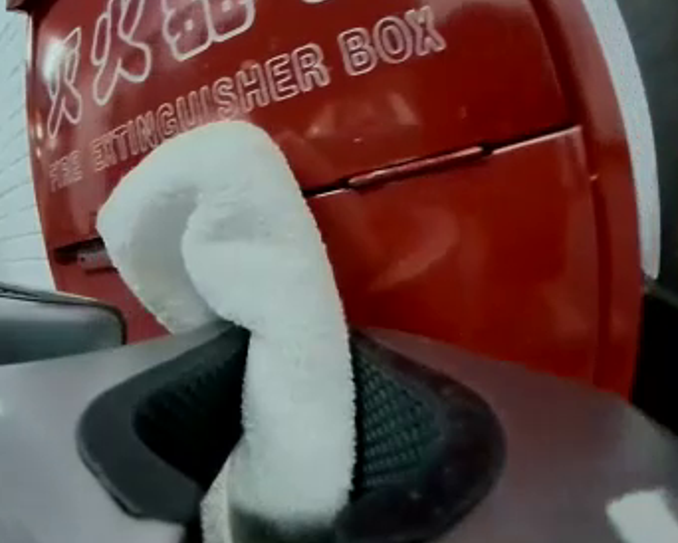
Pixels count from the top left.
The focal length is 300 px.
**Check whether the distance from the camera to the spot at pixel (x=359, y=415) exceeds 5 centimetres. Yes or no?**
Yes

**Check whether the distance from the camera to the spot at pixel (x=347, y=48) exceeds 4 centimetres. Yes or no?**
Yes

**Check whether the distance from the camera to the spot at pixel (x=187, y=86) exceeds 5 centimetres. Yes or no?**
Yes

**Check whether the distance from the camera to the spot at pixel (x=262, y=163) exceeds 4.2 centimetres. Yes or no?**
Yes

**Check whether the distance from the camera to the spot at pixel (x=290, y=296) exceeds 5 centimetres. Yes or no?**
Yes

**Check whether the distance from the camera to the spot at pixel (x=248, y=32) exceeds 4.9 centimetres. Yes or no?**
Yes

